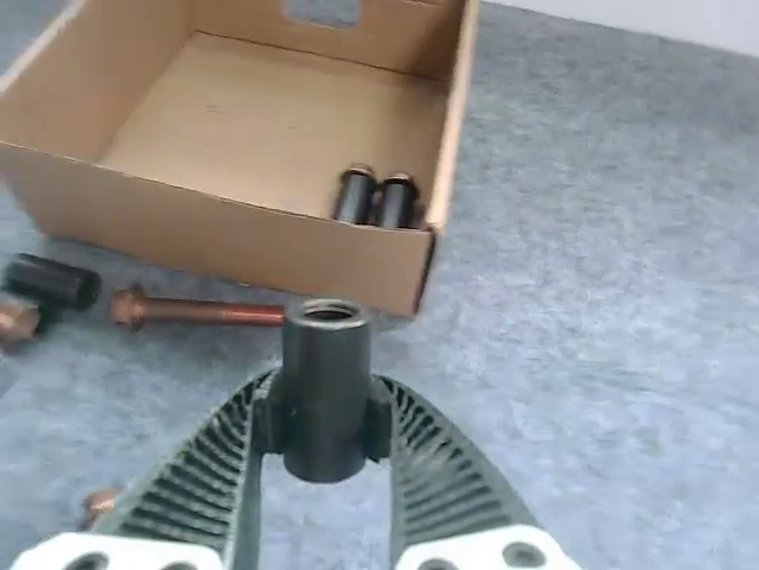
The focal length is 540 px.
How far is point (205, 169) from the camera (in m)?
0.286
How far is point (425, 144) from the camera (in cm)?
30.9
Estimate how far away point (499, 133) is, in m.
0.320
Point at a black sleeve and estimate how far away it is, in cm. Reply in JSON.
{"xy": [326, 358], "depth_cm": 10.7}
